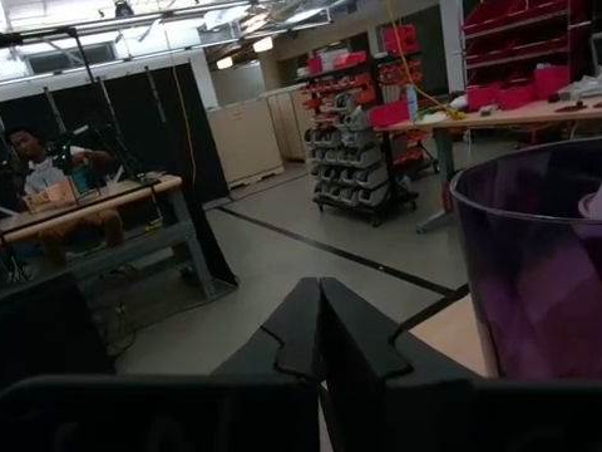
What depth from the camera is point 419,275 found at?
223.2 centimetres

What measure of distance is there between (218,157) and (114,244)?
7.407ft

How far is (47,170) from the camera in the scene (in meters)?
2.627

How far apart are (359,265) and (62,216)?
5.630 ft

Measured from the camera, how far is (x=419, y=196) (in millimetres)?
3367

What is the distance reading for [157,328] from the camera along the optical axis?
232.1cm

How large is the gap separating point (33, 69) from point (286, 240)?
3.056 m

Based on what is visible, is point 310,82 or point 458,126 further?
point 310,82

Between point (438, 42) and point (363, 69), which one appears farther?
point (438, 42)

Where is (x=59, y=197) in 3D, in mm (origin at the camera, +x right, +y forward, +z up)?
(-1549, 2543, 181)

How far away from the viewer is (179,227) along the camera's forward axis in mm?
2501

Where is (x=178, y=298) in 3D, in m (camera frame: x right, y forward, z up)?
(-0.797, 2.614, -0.469)

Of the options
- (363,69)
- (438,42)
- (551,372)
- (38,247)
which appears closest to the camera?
(551,372)

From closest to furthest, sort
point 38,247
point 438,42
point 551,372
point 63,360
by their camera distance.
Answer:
point 551,372, point 63,360, point 38,247, point 438,42

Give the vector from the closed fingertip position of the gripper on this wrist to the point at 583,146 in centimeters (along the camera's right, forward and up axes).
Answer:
(10.7, 5.7, 5.2)

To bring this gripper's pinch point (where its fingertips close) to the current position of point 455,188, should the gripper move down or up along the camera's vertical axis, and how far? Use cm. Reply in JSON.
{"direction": "up", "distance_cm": 3.2}

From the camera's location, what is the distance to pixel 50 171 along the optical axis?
263.5 cm

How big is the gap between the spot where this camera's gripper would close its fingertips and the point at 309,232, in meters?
3.068

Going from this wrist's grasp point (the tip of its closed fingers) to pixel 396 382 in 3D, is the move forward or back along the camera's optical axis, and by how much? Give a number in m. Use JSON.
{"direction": "back", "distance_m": 0.052}

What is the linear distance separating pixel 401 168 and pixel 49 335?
2.645 metres

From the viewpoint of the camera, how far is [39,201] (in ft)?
8.261

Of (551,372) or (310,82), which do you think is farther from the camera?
(310,82)

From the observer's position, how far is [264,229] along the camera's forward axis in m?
3.515

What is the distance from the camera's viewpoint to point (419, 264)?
2.353m

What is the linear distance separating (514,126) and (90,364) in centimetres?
241.2

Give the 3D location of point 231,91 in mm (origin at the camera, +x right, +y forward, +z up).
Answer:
(-863, 5006, 1668)

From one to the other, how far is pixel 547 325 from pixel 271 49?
554.6cm
